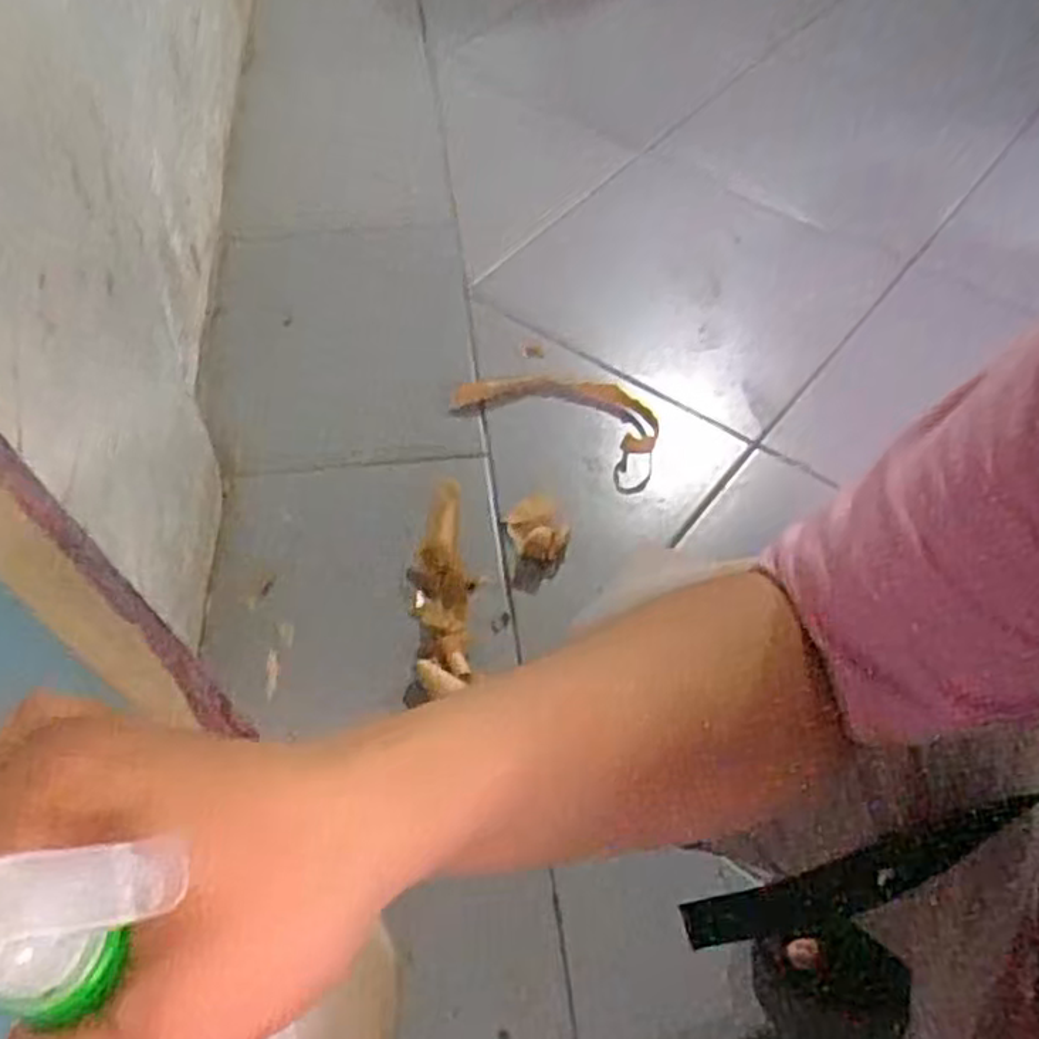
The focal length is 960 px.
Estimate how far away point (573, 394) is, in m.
1.02
